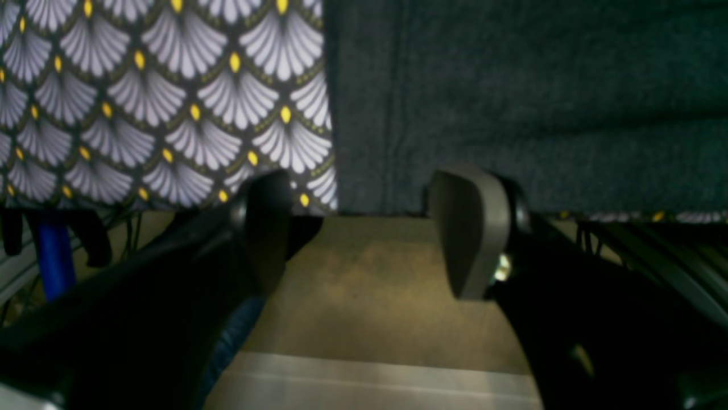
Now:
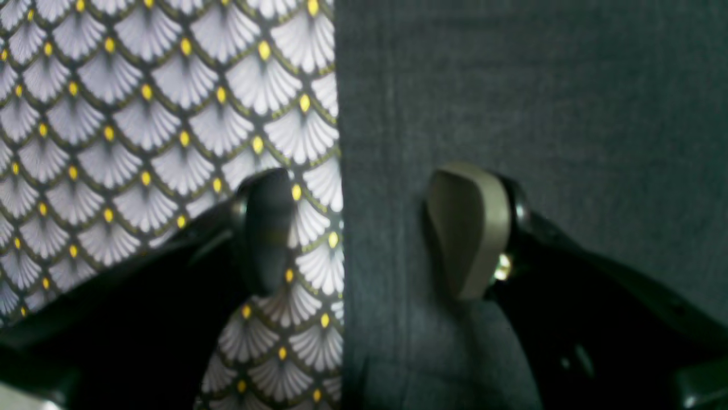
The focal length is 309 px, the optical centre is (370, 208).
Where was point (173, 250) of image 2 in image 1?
on the gripper
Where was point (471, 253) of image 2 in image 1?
on the gripper
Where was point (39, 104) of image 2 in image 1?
out of view
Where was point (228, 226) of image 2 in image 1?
on the gripper
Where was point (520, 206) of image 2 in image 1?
on the gripper
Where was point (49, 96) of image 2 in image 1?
out of view
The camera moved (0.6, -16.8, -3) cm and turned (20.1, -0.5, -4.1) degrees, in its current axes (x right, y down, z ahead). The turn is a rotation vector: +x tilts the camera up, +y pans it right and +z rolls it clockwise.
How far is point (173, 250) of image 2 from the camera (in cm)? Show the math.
In image 1: it moves with the camera, so can't triangulate
Estimated depth ≈ 6.7 cm
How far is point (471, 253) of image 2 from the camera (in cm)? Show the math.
In image 1: it moves with the camera, so can't triangulate
Estimated depth ≈ 8.1 cm
